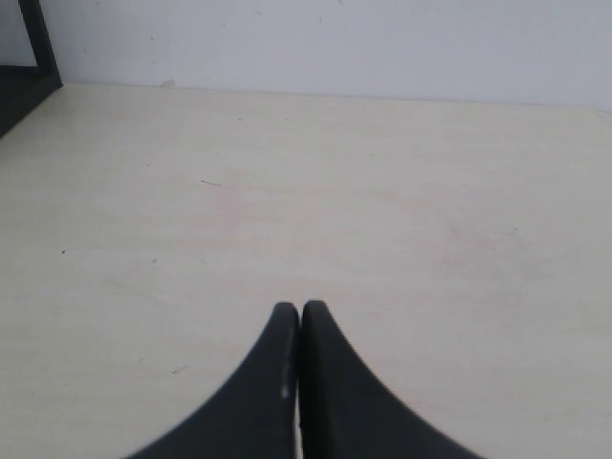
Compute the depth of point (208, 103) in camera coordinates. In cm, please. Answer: ~62.4 cm
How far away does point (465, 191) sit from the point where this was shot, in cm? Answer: ~46.8 cm
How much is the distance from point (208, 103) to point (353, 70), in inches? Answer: ~7.8 in
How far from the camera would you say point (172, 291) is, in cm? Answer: ~35.1 cm
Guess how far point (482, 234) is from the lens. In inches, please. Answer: ~16.3 in
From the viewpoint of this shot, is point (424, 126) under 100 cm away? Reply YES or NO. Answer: YES
